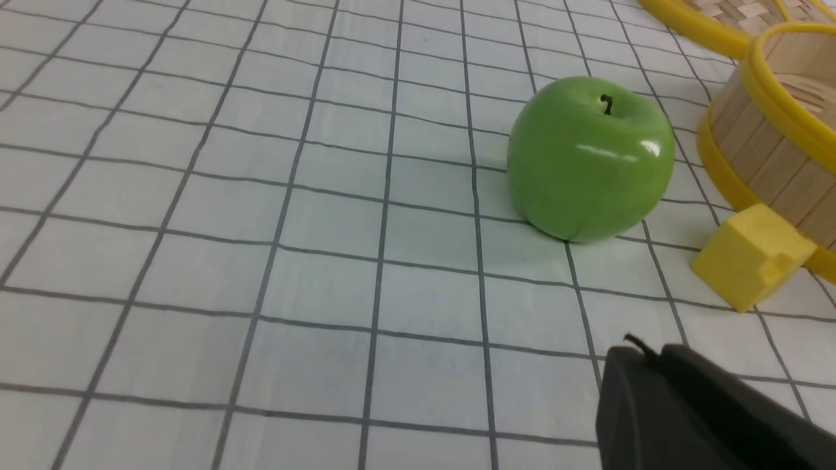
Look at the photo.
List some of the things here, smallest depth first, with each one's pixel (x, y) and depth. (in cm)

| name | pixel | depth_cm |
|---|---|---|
| green apple | [588, 158] | 26.2 |
| yellow block | [755, 250] | 27.8 |
| round wooden basket | [769, 137] | 33.4 |

